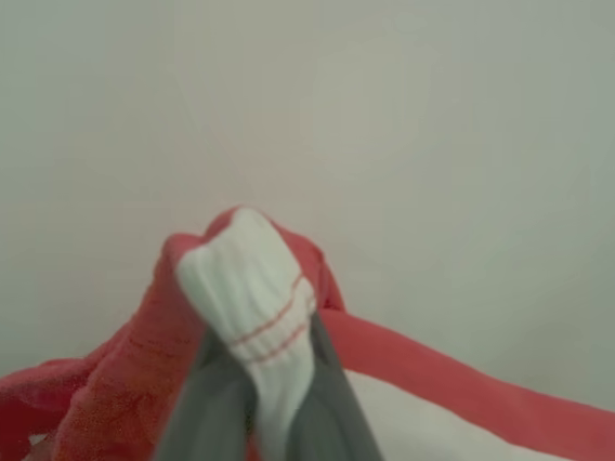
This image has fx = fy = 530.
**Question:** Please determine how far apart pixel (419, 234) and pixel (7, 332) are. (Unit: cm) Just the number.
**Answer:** 28.1

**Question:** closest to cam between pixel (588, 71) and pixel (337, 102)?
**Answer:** pixel (337, 102)

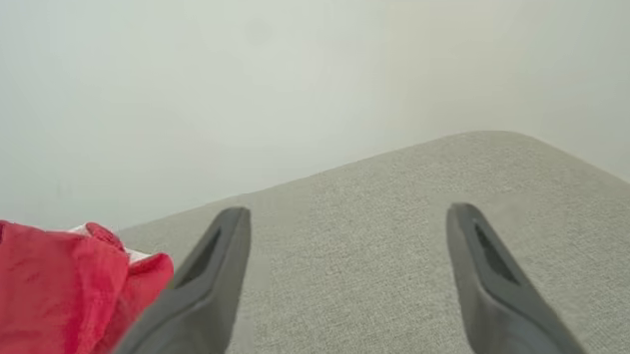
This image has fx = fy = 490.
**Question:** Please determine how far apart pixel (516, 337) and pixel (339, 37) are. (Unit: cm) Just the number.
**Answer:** 55.9

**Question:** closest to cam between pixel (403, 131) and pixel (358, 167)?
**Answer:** pixel (358, 167)

